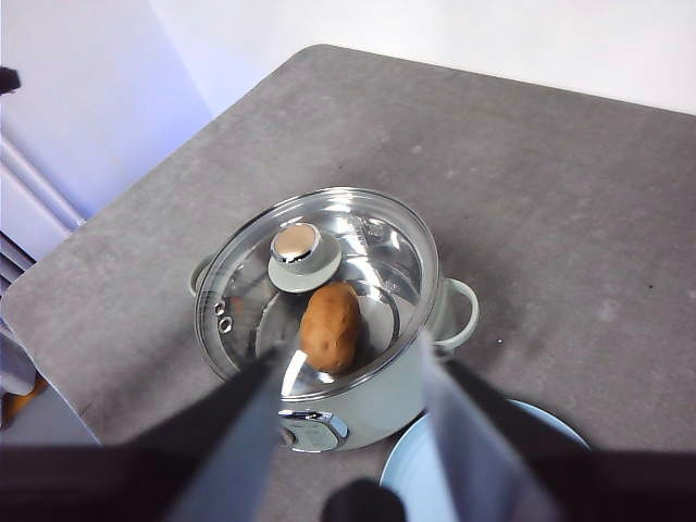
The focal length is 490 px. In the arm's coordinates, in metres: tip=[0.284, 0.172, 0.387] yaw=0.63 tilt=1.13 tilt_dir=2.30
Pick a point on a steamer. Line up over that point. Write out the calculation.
Steamer: at (394, 390)
Going straight down, the gripper lands: below the image
Error right in the image ≈ -0.020 m
Error up in the image ≈ 0.132 m
Image right, in the arm's axes = (cos(yaw), sin(yaw)) = (cos(0.63), sin(0.63)) = (0.808, 0.589)
Image up, in the arm's axes = (-sin(yaw), cos(yaw)) = (-0.589, 0.808)
Move = error right × image right + error up × image up = -0.020 × (0.808, 0.589) + 0.132 × (-0.589, 0.808) = (-0.094, 0.095) m
Target = tip + move = (0.284, 0.172) + (-0.094, 0.095) = (0.190, 0.267) m
Length of the move = √((-0.094)² + 0.095²) = 0.134 m
Lined up before the move (within 0.02 m)? 0.134 ≥ 0.02, so no
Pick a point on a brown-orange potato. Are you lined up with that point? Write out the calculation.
Brown-orange potato: at (330, 327)
Going straight down, the gripper lands: below the image
Error right in the image ≈ -0.076 m
Error up in the image ≈ 0.196 m
Image right, in the arm's axes = (cos(yaw), sin(yaw)) = (cos(0.63), sin(0.63)) = (0.808, 0.589)
Image up, in the arm's axes = (-sin(yaw), cos(yaw)) = (-0.589, 0.808)
Move = error right × image right + error up × image up = -0.076 × (0.808, 0.589) + 0.196 × (-0.589, 0.808) = (-0.177, 0.114) m
Target = tip + move = (0.284, 0.172) + (-0.177, 0.114) = (0.107, 0.286) m
Length of the move = √((-0.177)² + 0.114²) = 0.211 m
Lined up (within 0.02 m)? 0.211 ≥ 0.02, so no
